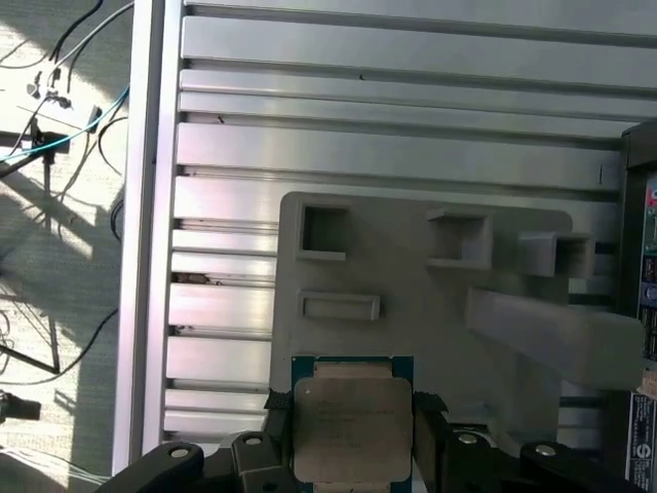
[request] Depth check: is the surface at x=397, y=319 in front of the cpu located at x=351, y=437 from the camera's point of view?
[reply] No.
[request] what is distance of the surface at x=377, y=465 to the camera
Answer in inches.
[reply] Approximately 5.8 in.
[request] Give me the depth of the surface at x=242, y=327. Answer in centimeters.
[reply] Approximately 30.2 cm.
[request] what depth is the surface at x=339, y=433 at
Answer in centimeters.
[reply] Approximately 14.6 cm.
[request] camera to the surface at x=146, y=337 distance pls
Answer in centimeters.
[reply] Approximately 30.3 cm.
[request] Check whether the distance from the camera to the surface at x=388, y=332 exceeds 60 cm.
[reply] No.
